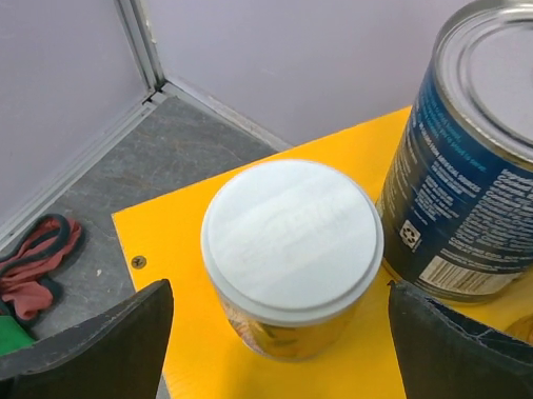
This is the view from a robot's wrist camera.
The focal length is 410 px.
Suppose the picture is shown in a mirror. Does the blue-labelled can at pixel (508, 161) then appear on the left? Yes.
An instruction says 'move ___ from the pale lid at pixel (292, 239) to reach the blue-labelled can at pixel (508, 161)' in the camera's view. Which word would make it wrong, left or right? Left.
If you ran np.fliplr on the photo, which side would the red cloth at pixel (18, 287) appear on, left or right? Right.
Which edge of the photo, left or right, is the red cloth at pixel (18, 287) farther from? Right.
